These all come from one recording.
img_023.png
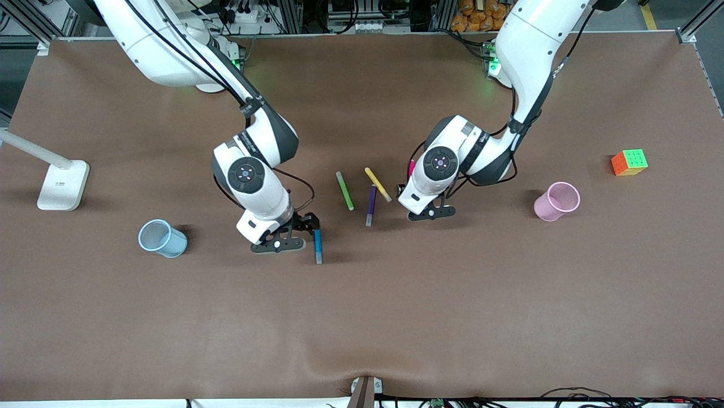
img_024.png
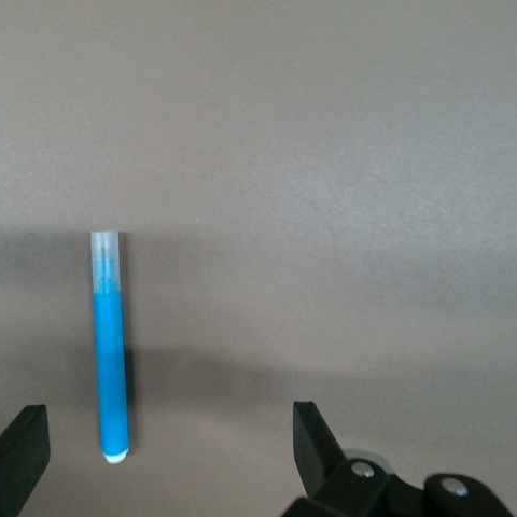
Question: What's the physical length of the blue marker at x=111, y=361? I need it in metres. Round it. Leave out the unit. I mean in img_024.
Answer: 0.13

